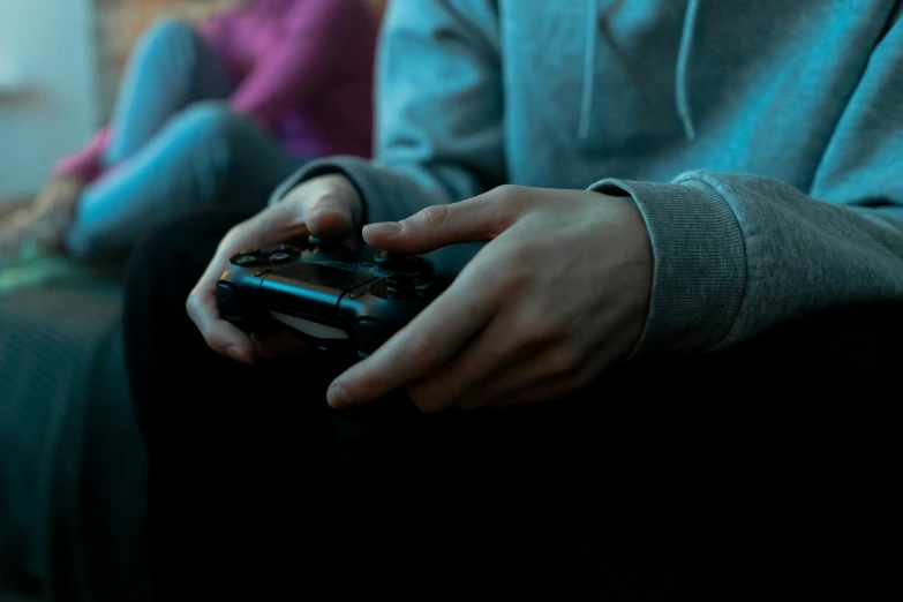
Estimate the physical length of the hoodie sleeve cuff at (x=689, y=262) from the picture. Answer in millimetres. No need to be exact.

approx. 85 mm

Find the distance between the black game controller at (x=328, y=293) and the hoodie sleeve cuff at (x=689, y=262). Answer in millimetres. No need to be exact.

approx. 181 mm

